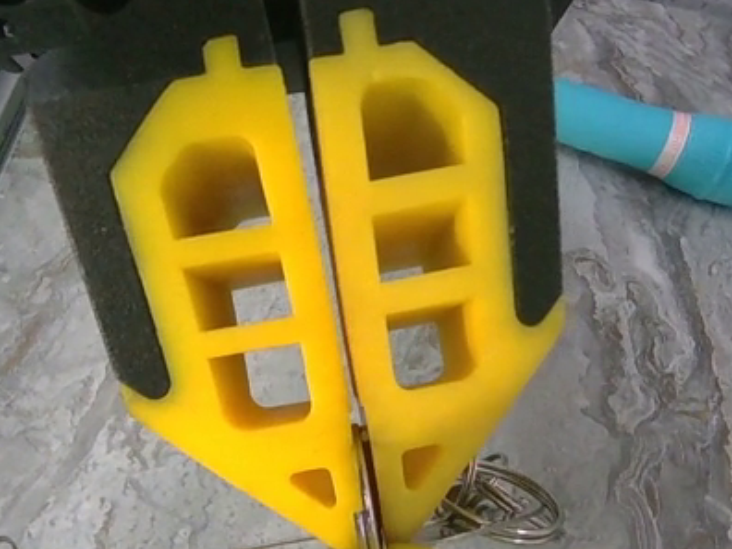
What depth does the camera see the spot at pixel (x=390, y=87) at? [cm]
Somewhere near 7.9 centimetres.
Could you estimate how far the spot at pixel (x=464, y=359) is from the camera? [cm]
I'd say 8.9 centimetres.
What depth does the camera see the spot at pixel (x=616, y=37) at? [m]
Roughly 0.530 metres from the viewpoint.
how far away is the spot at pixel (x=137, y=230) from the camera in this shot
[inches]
Depth: 3.1 inches.
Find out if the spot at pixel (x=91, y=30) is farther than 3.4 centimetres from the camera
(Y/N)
Y
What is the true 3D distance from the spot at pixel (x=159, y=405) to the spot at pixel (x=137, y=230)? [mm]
It comes to 21 millimetres.
